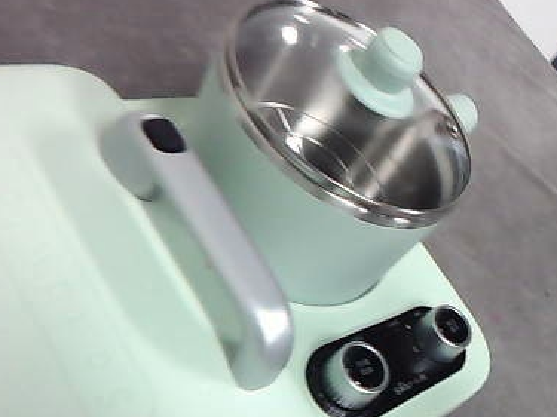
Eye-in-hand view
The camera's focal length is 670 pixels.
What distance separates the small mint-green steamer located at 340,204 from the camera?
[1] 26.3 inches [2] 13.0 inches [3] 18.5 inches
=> 2
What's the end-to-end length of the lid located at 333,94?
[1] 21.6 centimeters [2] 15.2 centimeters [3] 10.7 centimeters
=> 2
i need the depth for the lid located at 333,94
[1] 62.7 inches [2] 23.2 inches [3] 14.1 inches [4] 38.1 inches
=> 3
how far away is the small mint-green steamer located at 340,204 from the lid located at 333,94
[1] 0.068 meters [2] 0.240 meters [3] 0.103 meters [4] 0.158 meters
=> 1
